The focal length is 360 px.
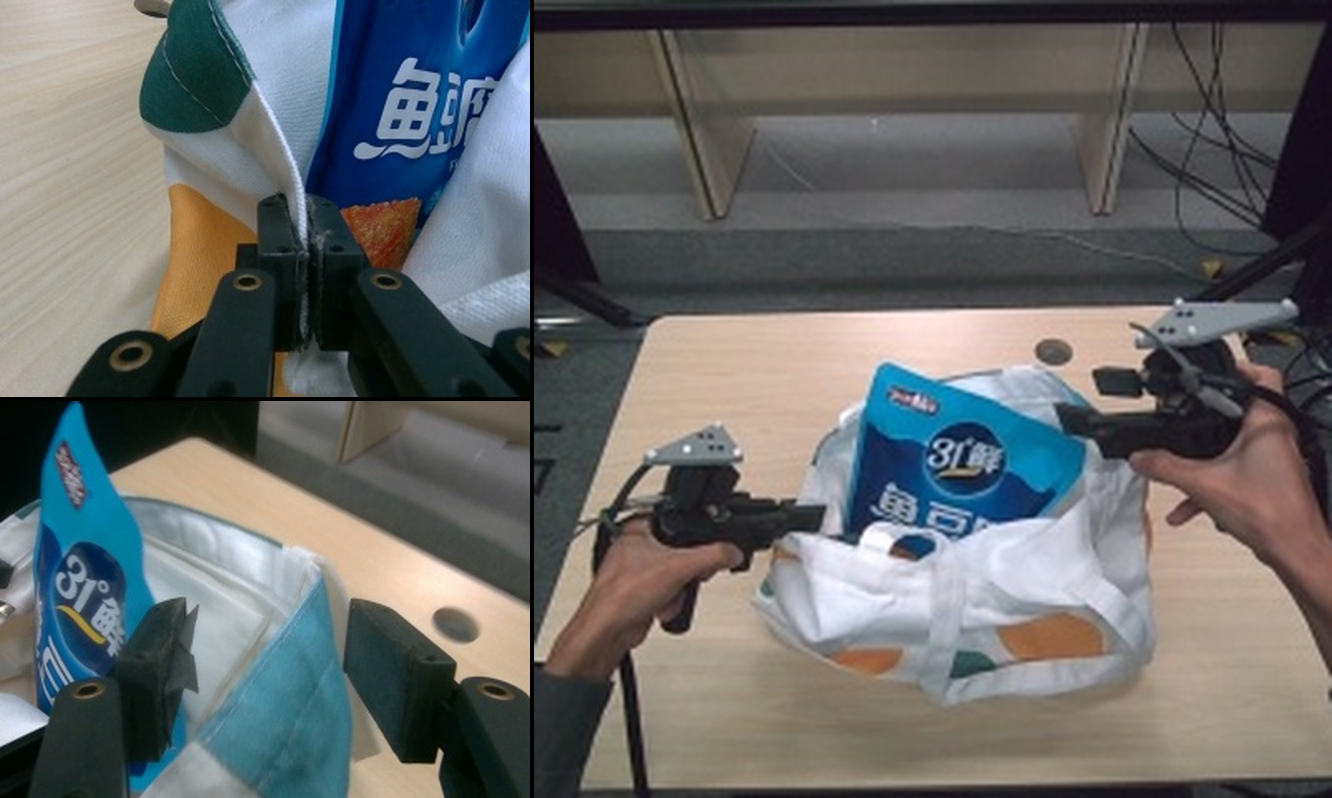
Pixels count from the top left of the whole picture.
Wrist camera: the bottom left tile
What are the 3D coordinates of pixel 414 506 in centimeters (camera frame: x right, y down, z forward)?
(65.1, -40.8, 164.2)

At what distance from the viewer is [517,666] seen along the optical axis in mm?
395

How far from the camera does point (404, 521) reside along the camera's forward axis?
62.08 inches

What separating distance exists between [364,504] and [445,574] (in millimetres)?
1245

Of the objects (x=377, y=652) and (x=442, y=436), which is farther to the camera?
(x=442, y=436)

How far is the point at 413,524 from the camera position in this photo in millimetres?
1563

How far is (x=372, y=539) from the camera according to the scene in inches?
20.09

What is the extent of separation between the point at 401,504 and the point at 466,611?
52.44 inches

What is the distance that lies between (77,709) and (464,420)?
5.673 feet

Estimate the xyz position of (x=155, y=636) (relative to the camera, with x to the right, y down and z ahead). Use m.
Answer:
(-0.024, 0.008, 0.078)

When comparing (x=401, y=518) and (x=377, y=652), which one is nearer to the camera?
(x=377, y=652)

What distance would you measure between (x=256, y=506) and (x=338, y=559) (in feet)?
0.499

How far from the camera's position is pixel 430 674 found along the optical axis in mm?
74

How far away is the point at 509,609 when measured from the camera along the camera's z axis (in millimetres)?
443

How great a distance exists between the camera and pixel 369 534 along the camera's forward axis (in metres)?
0.517

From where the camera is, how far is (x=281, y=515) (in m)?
0.534

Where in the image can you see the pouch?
(82, 568)

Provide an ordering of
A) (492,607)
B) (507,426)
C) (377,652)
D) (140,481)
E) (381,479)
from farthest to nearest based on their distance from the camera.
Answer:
(381,479)
(507,426)
(140,481)
(492,607)
(377,652)
